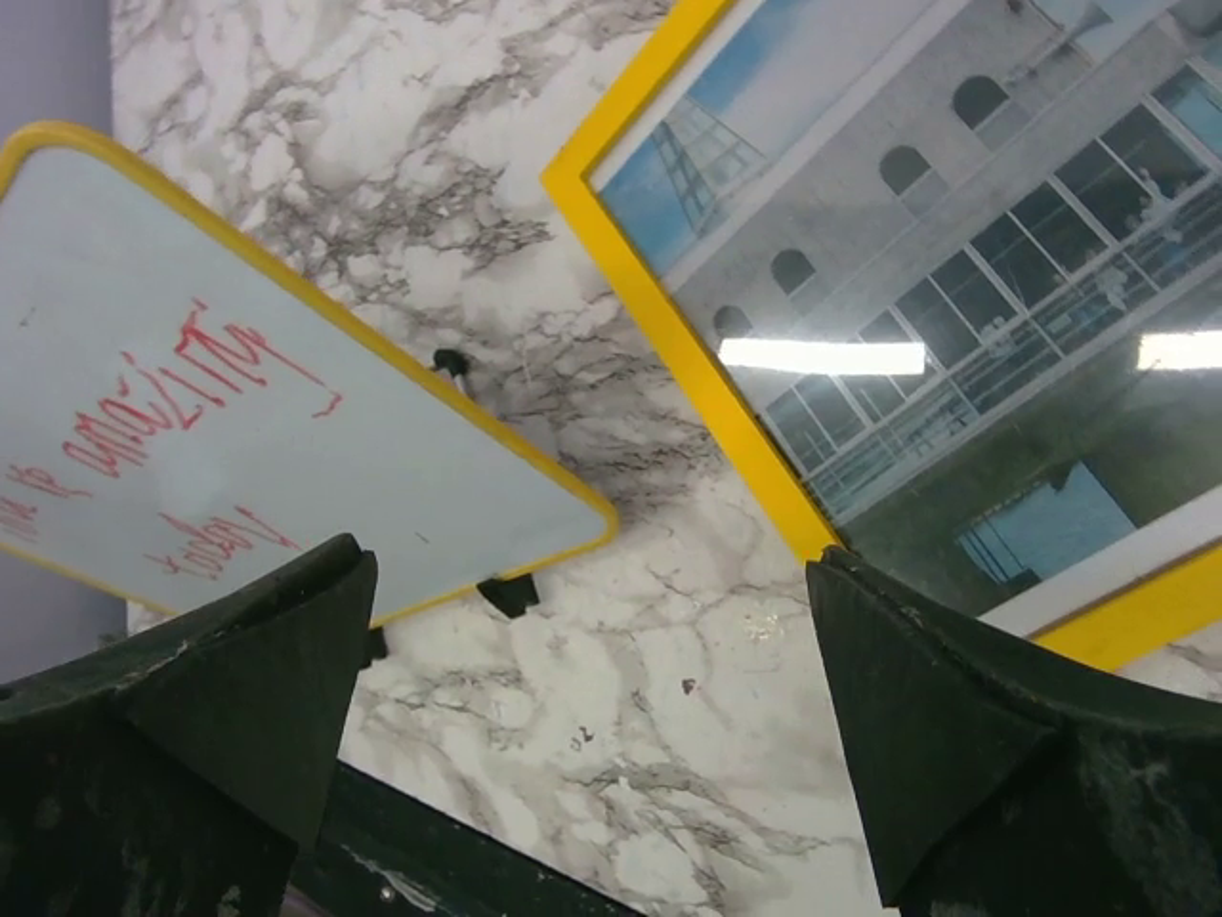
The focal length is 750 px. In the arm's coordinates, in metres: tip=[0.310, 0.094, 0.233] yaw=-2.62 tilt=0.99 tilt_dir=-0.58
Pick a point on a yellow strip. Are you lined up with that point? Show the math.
Yellow strip: pixel (44, 134)
Spot straight below the gripper: (880, 496)
Offset right in the image ≈ -0.178 m
Offset up in the image ≈ 0.118 m
Image right, in the arm's axes = (cos(yaw), sin(yaw)) = (cos(-2.62), sin(-2.62)) = (-0.867, -0.498)
Image up, in the arm's axes = (-sin(yaw), cos(yaw)) = (0.498, -0.867)
Move = offset right * image right + offset up * image up = -0.178 * (-0.867, -0.498) + 0.118 * (0.498, -0.867) = (0.213, -0.014) m
Target = tip + move = (0.310, 0.094) + (0.213, -0.014) = (0.523, 0.080) m
Length of the move = sqrt(0.213^2 + (-0.014)^2) = 0.213 m
Lined up (within 0.02 m)? 0.213 >= 0.02, so no
